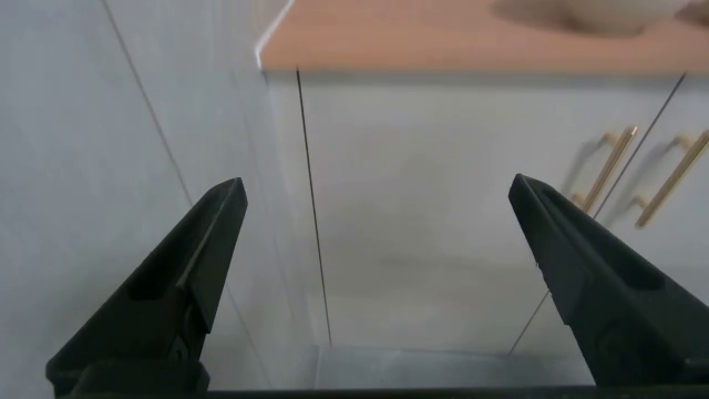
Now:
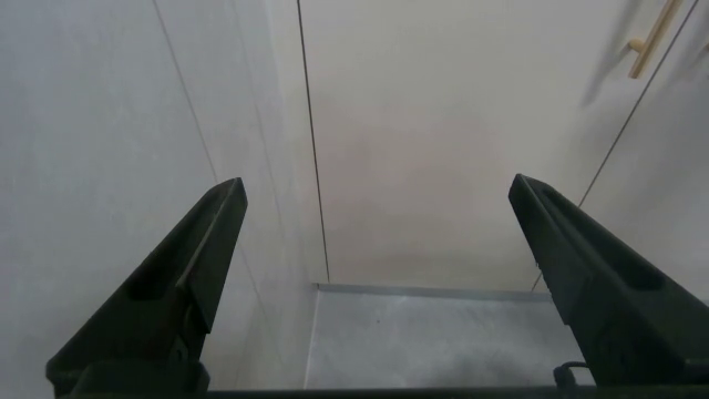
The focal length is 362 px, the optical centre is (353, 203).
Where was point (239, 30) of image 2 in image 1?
[265, 205]
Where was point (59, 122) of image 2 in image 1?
out of view
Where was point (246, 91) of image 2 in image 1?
[269, 245]
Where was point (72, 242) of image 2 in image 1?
out of view
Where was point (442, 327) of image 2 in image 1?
[431, 381]
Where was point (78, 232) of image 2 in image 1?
out of view
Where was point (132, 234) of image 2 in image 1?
out of view
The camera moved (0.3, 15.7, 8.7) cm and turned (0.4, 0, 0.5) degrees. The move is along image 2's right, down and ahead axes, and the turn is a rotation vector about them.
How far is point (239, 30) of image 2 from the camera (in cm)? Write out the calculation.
Match in image 1: (265, 205)
Lens distortion: small
With the camera's turn undone = (265, 205) rotated by (-0.4, 0, -0.5) degrees = (265, 208)
Shift in y = 208 - 30 = 178 px
Pixels from centre = 208 - 203 = 5 px
Depth = (focal length * move down - pixels from centre * move ahead) / shift = (362 * 15.7 - 5 * 8.7) / 178 = (5683.4 - 43.5) / 178 = 5639.9 / 178 = 31.7 cm
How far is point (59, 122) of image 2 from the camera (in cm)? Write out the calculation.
Match in image 1: out of view, so can't triangulate
Depth by eye: about 13.4 cm
